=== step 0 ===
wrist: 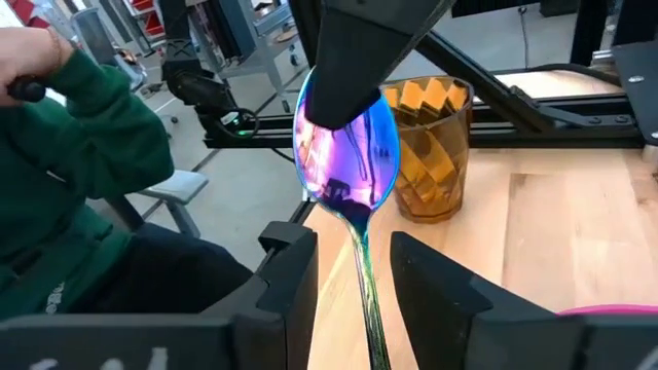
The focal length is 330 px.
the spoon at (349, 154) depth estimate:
115 millimeters.
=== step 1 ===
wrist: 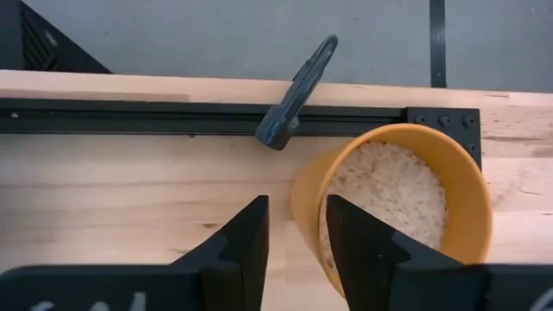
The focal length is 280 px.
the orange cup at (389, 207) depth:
134 millimeters.
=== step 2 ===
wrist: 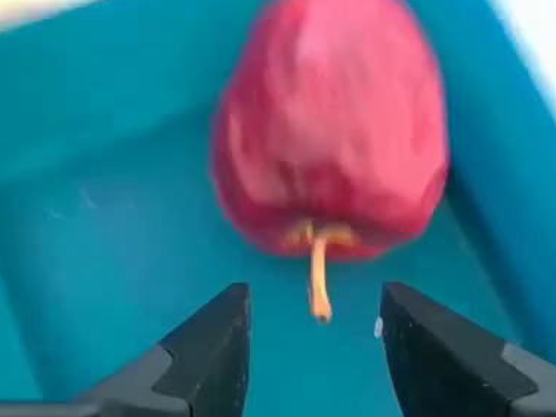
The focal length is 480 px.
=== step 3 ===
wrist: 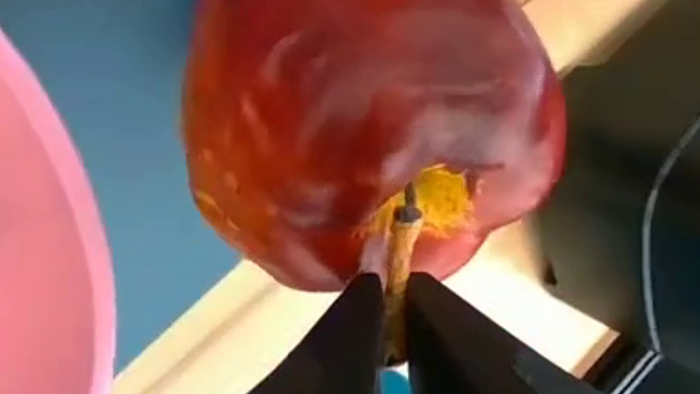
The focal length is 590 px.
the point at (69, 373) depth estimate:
93 millimeters.
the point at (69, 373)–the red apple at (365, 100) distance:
64 millimeters.
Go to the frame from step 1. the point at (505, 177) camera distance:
235 millimeters.
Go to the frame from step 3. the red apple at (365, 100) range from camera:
96 millimeters.
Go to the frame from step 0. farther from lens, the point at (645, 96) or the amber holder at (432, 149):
The point at (645, 96).
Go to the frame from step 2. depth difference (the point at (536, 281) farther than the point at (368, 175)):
43 millimeters.
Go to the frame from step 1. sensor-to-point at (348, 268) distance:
84 millimeters.
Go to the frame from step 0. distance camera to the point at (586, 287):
229 millimeters.
